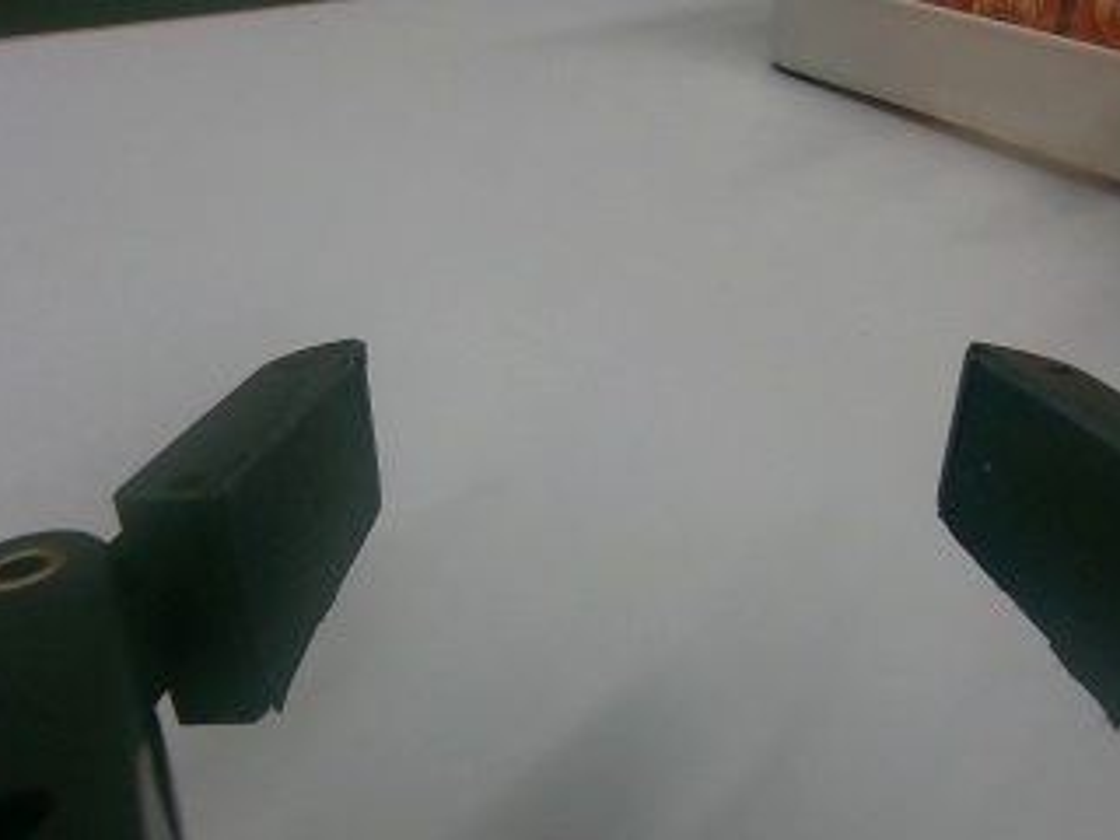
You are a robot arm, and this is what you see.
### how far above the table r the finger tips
6.2 cm.

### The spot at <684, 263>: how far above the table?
0.0 cm.

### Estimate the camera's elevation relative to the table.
13.0 cm.

